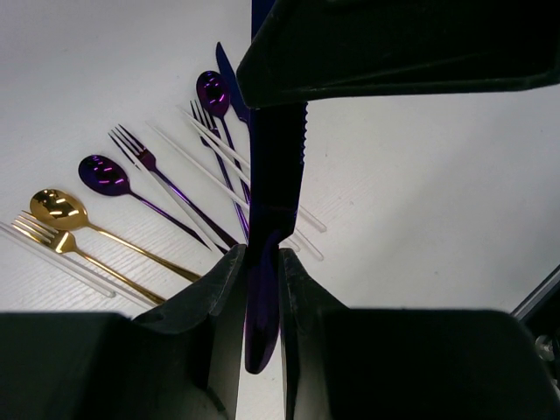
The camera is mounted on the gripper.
Q: Is the distance from the camera to the point at (24, 171) smaller than the distance from the camera to the point at (554, 225)?
(A) No
(B) Yes
A: B
Q: Is the distance from the camera to the point at (54, 248) smaller than the distance from the camera to the point at (277, 33)?
(A) Yes
(B) No
A: B
Q: What depth does the camera see the point at (439, 205) at?
(A) 43.0 centimetres
(B) 64.1 centimetres
A: A
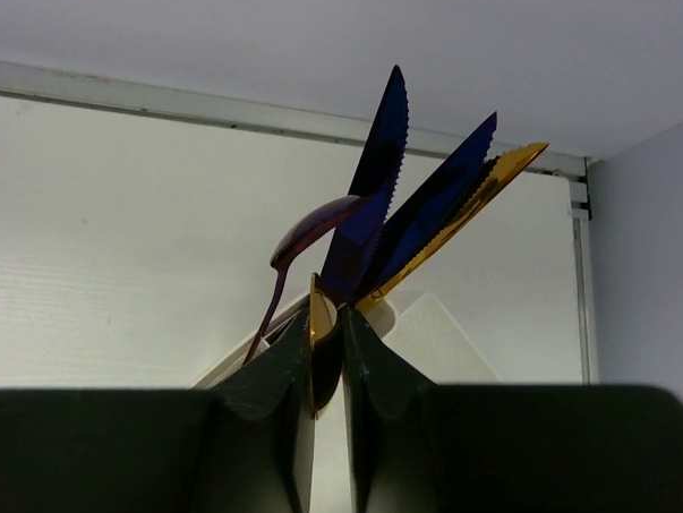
Q: Is the distance from the camera to the point at (275, 416) smaller than the distance from the camera to the point at (84, 44)?
(A) No
(B) Yes
A: B
Q: Is the distance from the camera to the point at (441, 70) smaller than the distance from the camera to the point at (147, 3)?
(A) No
(B) Yes
A: A
Q: What depth does the camera see the point at (643, 358) at?
(A) 41.9 centimetres
(B) 22.6 centimetres
A: A
